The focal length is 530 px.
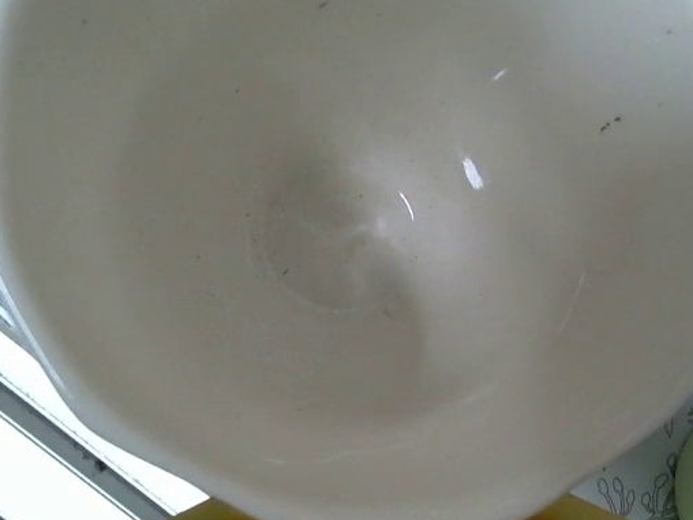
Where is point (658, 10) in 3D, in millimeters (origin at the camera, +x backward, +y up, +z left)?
(-61, 29, -37)

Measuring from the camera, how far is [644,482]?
17.0 centimetres

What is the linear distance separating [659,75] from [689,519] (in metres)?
0.161

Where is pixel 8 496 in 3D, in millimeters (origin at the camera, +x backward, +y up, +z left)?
(-154, -67, 96)

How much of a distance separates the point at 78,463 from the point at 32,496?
15mm

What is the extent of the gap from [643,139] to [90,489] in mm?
165

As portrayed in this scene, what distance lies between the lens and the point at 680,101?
0.061 m

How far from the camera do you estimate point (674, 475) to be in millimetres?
171

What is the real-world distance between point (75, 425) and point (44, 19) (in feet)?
0.436

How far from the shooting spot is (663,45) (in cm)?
6.1

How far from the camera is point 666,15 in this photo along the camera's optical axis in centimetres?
6.0

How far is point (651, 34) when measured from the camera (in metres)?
0.062

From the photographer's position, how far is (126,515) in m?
0.155

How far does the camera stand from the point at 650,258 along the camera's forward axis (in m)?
0.063

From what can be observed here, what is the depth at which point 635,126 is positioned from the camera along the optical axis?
6.7 cm

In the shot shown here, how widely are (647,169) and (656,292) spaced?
0.016m

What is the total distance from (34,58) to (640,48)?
0.069m

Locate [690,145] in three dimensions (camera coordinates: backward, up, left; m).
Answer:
(-0.060, 0.013, -0.040)
